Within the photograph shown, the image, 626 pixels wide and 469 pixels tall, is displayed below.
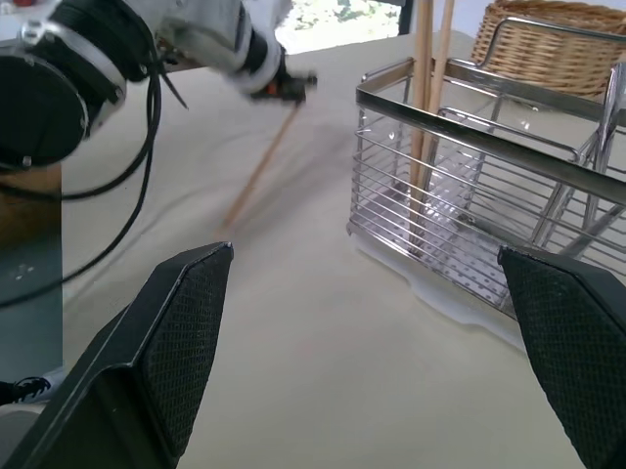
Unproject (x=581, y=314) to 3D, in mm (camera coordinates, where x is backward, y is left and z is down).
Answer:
(-69, -50, 15)

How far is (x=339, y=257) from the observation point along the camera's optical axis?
333 mm

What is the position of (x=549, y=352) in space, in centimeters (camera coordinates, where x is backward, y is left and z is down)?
(-7.9, -5.0, 2.5)

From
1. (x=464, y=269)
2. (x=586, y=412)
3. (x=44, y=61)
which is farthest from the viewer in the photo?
(x=464, y=269)

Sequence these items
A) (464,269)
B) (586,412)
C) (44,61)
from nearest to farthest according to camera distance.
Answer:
(586,412) → (44,61) → (464,269)

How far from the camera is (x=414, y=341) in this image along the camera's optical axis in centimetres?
27.2

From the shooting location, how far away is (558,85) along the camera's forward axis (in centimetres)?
54.7

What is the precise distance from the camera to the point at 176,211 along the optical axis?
372 mm

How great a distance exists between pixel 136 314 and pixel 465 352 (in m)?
0.252

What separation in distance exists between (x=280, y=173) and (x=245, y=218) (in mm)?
81

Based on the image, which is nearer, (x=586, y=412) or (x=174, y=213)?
(x=586, y=412)

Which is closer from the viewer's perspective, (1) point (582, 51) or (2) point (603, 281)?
(2) point (603, 281)

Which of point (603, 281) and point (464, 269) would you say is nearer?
point (603, 281)

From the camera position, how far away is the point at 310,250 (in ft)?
1.110

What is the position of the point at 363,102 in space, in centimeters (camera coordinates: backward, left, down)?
(-25.2, -3.6, -8.7)

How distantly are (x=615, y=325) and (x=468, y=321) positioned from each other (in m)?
0.235

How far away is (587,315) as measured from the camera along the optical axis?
68mm

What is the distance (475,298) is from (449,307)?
0.077 ft

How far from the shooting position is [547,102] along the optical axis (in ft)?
0.741

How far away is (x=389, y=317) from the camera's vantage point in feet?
0.945

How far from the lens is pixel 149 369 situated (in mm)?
58

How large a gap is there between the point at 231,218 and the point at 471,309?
0.223 m

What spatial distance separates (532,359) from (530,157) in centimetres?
13.3
